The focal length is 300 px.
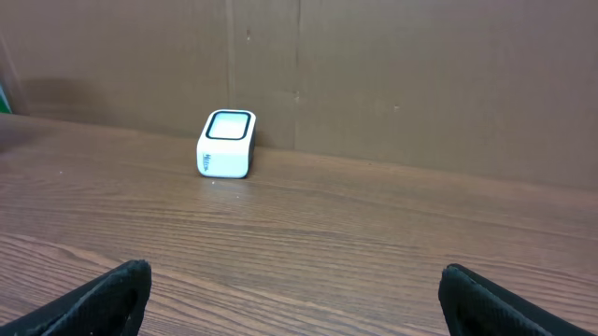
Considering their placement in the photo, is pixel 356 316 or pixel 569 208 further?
pixel 569 208

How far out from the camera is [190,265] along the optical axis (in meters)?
0.345

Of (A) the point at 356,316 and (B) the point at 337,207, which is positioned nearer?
(A) the point at 356,316

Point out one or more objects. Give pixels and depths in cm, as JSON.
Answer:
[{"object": "brown board wall", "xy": [374, 65], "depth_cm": 55.3}, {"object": "white barcode scanner", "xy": [226, 143], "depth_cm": 52.1}]

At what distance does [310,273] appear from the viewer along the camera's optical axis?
34.1 cm

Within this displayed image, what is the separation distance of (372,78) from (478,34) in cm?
18.1

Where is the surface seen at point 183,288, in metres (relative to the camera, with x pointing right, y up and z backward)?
(-0.117, -0.128, -0.314)

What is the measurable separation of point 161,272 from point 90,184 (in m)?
0.270

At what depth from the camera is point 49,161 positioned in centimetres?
57.4

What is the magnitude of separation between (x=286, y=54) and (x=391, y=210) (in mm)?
350

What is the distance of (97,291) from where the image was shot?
72 mm

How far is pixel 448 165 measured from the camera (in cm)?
59.3

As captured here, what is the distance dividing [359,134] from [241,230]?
1.064ft

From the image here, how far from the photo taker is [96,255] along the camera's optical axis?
1.159ft

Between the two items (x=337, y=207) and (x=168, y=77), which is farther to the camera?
(x=168, y=77)

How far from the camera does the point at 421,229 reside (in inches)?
16.69

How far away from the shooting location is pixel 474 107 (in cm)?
53.8

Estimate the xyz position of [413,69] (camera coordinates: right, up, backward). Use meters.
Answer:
(0.209, 0.173, -0.539)
